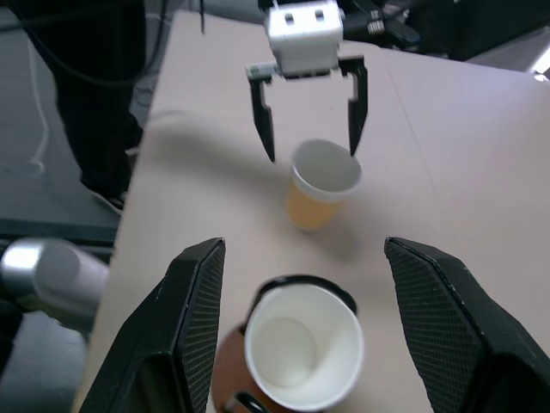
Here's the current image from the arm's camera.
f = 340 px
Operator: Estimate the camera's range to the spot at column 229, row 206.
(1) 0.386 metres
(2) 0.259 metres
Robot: (1) 0.386 metres
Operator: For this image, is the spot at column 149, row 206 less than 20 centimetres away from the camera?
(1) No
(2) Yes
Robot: (1) No
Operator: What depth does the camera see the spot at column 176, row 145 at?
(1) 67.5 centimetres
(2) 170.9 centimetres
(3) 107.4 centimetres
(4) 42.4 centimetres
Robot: (4) 42.4 centimetres
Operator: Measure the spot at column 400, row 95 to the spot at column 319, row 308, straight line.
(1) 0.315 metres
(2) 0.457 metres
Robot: (2) 0.457 metres
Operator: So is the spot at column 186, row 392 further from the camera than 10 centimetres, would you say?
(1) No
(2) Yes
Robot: (1) No
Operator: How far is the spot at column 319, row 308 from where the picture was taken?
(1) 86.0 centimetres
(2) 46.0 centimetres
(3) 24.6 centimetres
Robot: (3) 24.6 centimetres
